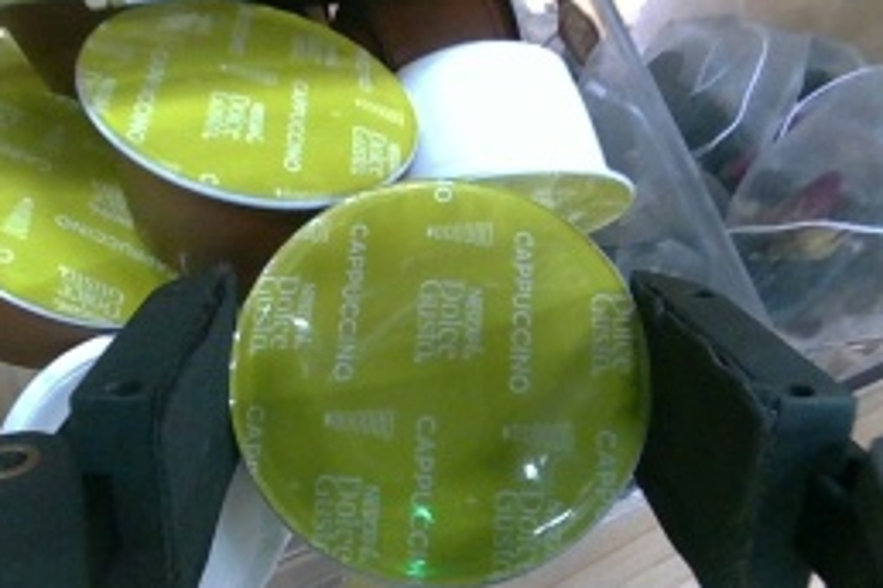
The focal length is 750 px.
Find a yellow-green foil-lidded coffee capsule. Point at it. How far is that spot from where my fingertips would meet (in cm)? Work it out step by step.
Where the fingertips would meet: at (446, 388), depth: about 11.4 cm
Yellow-green foil-lidded coffee capsule: at (439, 381), depth: about 8.5 cm
Forward = object depth - fingertip depth = 8.5 - 11.4 = -2.9 cm
Right of the fingertips: about -0.3 cm
Down from the fingertips: about -0.3 cm
Distance = sqrt(forward^2 + right^2 + down^2) = sqrt((-2.9)^2 + (-0.3)^2 + (-0.3)^2) = 2.9 cm
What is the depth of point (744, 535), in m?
0.07
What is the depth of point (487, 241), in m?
0.09
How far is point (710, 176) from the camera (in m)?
0.18
